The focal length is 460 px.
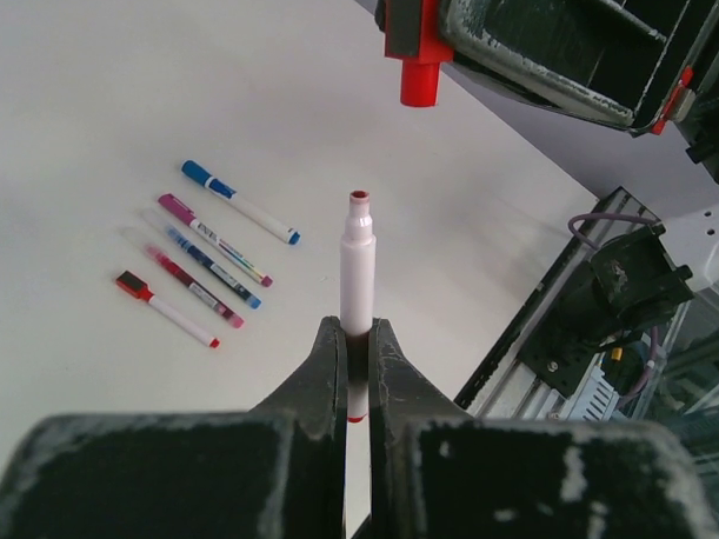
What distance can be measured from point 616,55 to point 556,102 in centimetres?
2.4

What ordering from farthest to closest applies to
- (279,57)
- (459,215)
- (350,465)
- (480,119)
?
(480,119) → (279,57) → (459,215) → (350,465)

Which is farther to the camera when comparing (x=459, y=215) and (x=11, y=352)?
(x=459, y=215)

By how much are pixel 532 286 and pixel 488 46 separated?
500 millimetres

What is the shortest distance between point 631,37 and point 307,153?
1.505 ft

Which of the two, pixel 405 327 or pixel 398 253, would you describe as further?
pixel 398 253

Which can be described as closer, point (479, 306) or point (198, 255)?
point (198, 255)

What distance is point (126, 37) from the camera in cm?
56.6

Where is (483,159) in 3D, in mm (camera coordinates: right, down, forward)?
(178, -159, 659)

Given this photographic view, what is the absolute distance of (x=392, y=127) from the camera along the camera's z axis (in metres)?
0.63

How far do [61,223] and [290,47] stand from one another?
0.40m

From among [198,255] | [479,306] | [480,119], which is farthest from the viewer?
[480,119]

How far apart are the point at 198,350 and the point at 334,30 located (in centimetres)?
55.6

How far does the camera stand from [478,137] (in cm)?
68.4

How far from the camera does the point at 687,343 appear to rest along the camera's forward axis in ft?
2.09

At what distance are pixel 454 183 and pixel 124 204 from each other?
1.304ft

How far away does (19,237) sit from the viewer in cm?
39.8

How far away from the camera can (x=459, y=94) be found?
0.73 metres

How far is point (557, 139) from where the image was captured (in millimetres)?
745

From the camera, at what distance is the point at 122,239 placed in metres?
0.43

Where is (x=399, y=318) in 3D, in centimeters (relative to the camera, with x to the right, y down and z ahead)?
(4.2, 5.1, 47.6)

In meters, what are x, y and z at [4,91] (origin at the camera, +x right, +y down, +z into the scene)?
(-0.365, -0.183, 0.470)

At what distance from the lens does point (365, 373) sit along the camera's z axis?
97 mm
